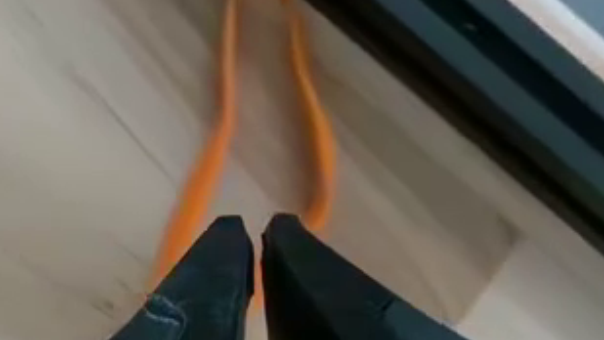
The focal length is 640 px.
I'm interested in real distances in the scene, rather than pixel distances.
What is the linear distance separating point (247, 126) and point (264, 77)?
1.2 cm

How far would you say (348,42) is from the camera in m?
0.147

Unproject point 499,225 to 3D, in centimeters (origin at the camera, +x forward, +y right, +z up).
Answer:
(15.3, 4.4, -1.2)

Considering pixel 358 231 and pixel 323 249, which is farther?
pixel 358 231

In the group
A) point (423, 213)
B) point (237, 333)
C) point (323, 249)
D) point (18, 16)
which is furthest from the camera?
point (423, 213)

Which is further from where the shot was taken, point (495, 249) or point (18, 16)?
point (495, 249)

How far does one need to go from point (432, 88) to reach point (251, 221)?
5.2 cm

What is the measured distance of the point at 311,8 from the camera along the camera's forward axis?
14.4cm

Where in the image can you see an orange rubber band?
(253, 106)

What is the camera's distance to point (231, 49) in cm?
13.8

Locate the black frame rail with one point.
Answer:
[501,67]

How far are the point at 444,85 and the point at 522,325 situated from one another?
0.185 ft

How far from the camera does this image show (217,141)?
0.135m

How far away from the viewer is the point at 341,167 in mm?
144

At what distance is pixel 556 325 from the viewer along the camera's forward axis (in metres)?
0.154

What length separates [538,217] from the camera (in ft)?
0.511

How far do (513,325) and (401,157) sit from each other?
45mm

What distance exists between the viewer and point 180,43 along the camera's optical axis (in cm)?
13.7

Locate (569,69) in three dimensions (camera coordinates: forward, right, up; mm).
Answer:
(141, 55, 21)
